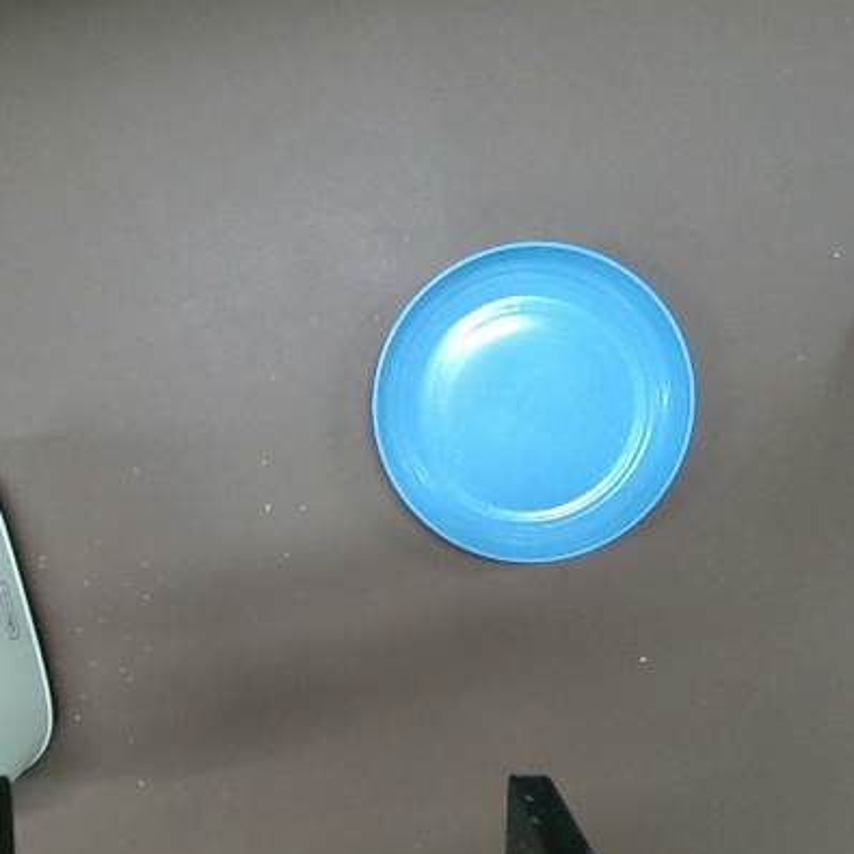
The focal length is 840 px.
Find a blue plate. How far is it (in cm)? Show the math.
Pixel: (532, 403)
Endpoints: (534, 243), (534, 561)
Span in the image = 561 - 243 = 318 px
Physical span ~ 19.8 cm
Depth = focal length * physical span / span in the image = 840 * 19.8 / 318 = 52.3 cm
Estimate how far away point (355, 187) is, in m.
0.532
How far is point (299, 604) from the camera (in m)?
0.562
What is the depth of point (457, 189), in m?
0.530
